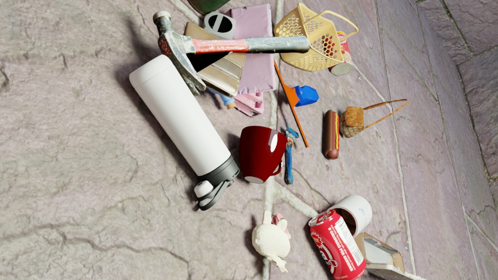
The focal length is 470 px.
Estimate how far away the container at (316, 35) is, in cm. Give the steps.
Opposite edges: (274, 26), (349, 71)
Actual size: about 22.2 cm
Apparent size = sqrt((349 - 274)^2 + (71 - 26)^2) = 87 px
Depth = focal length * actual size / apparent size = 470 * 22.2 / 87 = 119.9 cm
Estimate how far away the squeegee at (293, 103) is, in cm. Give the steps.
Opposite edges: (275, 60), (309, 146)
Actual size: about 22.2 cm
Apparent size = sqrt((309 - 275)^2 + (146 - 60)^2) = 92 px
Depth = focal length * actual size / apparent size = 470 * 22.2 / 92 = 113.4 cm
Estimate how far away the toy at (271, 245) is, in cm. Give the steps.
Opposite edges: (280, 216), (280, 270)
Actual size: about 9.5 cm
Apparent size = 270 - 216 = 54 px
Depth = focal length * actual size / apparent size = 470 * 9.5 / 54 = 82.7 cm
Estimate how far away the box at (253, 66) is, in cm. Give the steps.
Opposite edges: (248, 6), (259, 114)
Actual size: about 22.2 cm
Apparent size = sqrt((259 - 248)^2 + (114 - 6)^2) = 109 px
Depth = focal length * actual size / apparent size = 470 * 22.2 / 109 = 95.7 cm
